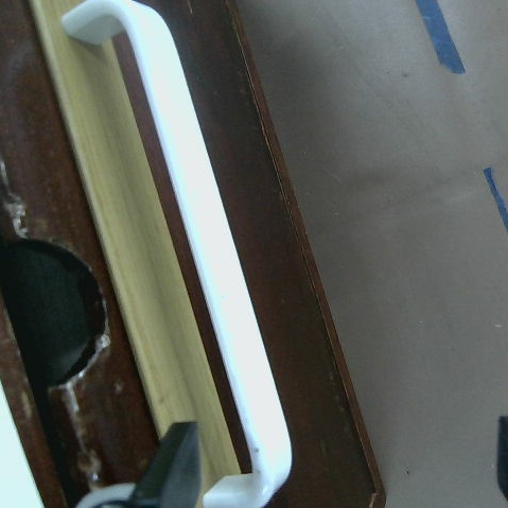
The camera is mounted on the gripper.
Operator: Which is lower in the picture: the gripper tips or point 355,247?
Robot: the gripper tips
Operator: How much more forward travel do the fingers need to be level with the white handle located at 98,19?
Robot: 0.009 meters
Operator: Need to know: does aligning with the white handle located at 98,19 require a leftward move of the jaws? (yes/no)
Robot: yes
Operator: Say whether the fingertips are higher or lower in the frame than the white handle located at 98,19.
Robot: lower
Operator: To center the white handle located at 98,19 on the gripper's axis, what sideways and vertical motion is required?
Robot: left 0.078 meters, then up 0.131 meters
